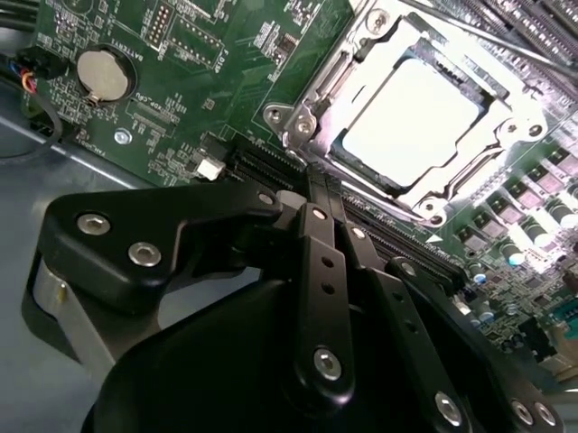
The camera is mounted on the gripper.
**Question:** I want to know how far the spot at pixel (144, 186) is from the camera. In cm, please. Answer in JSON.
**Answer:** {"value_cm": 17.3}

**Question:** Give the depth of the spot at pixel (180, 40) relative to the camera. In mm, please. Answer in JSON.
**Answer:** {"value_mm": 137}

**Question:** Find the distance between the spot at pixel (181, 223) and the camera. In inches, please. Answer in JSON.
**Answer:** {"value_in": 3.4}

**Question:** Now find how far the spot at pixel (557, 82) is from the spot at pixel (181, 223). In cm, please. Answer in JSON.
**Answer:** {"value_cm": 14.8}

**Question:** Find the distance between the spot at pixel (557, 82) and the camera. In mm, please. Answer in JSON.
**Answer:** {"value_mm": 136}

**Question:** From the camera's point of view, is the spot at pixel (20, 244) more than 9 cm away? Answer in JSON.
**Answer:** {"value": true}

